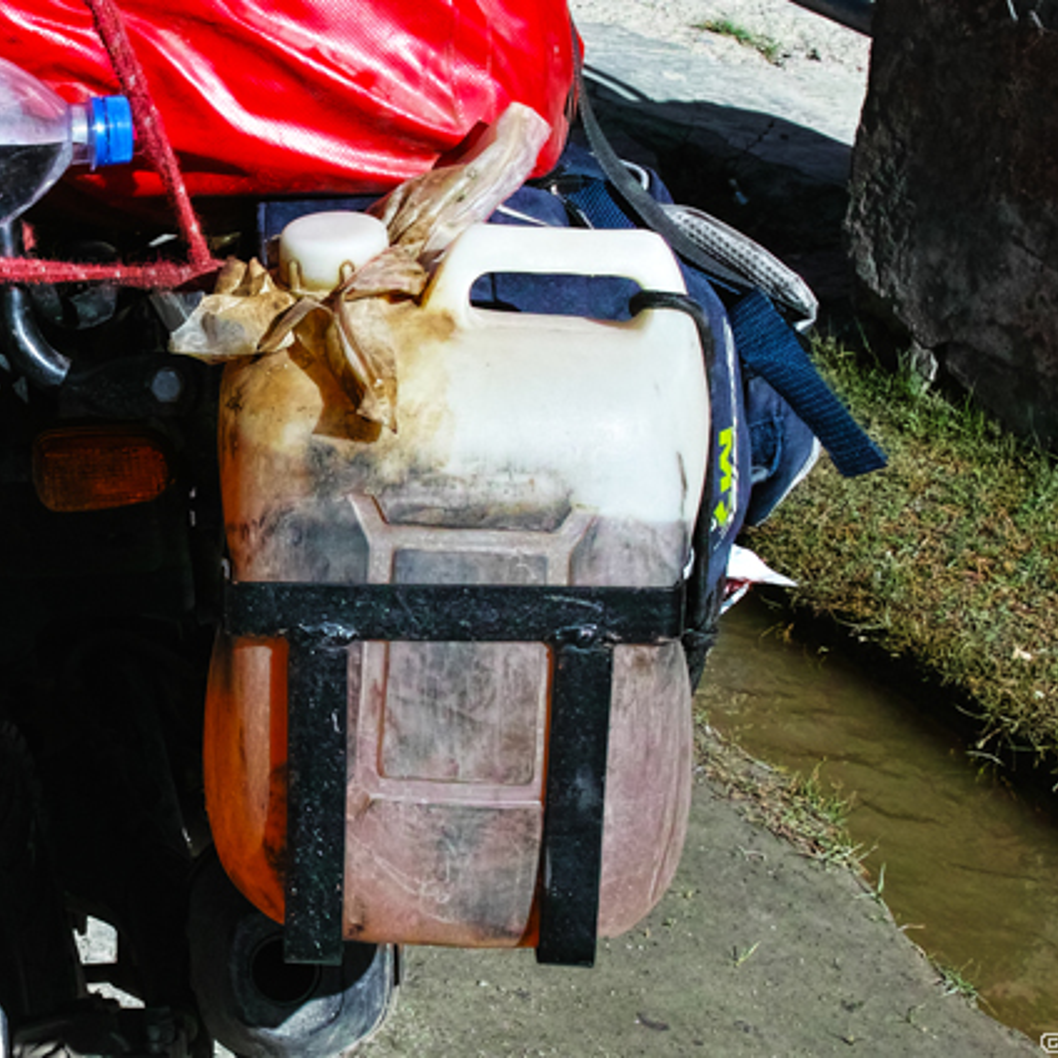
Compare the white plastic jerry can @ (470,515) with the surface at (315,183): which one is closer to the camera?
the white plastic jerry can @ (470,515)
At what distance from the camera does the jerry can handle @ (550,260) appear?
113.4 cm
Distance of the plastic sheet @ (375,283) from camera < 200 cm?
yes
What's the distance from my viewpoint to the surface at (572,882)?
113.6 cm
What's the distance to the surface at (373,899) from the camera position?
114.3 cm
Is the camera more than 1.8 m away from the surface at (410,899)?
no
